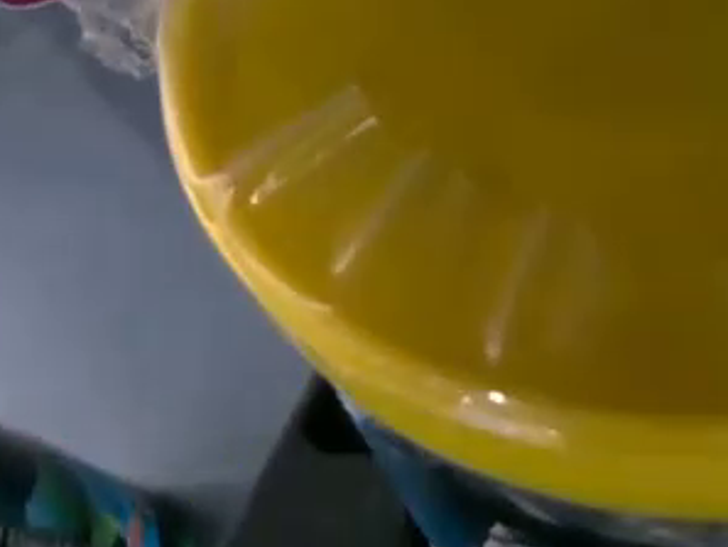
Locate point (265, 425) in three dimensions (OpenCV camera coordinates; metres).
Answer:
(-0.036, 0.058, 0.322)

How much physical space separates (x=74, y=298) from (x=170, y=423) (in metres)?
0.080

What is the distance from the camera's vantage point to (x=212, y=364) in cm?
34.2

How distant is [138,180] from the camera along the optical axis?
1.320 feet

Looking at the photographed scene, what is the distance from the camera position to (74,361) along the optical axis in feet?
1.174

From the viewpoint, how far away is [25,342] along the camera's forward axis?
369 mm

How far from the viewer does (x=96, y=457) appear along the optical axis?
13.08 inches

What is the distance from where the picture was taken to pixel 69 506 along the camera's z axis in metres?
0.230

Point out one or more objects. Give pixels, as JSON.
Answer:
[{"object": "yellow lid", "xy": [672, 170]}]

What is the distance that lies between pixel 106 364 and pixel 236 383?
0.058 metres

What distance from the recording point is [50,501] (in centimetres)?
22.3

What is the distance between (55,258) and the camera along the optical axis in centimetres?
38.9

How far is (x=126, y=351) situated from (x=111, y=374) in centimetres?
1.0

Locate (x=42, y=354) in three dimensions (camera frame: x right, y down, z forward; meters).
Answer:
(-0.130, 0.033, 0.364)
